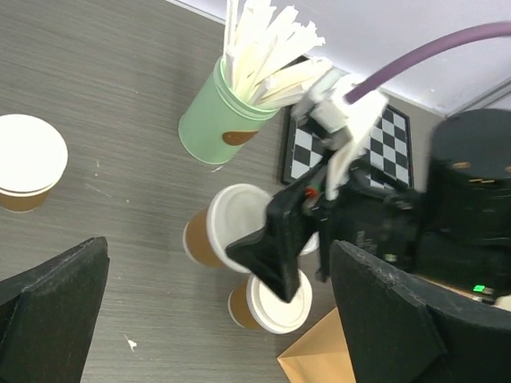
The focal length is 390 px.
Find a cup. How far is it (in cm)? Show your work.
Location: (220, 122)
Opposite edges: (195, 97), (245, 142)
Size in the image = √((245 − 195)² + (142 − 97)²) = 67 px
Real size ≈ 9.6 cm
Distance = focal length × real size ÷ size in the image = 390 × 9.6 ÷ 67 = 55.9 cm
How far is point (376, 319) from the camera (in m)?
0.11
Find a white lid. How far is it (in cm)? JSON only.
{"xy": [20, 155], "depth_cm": 39.4}
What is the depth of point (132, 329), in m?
0.48
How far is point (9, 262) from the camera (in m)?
0.45
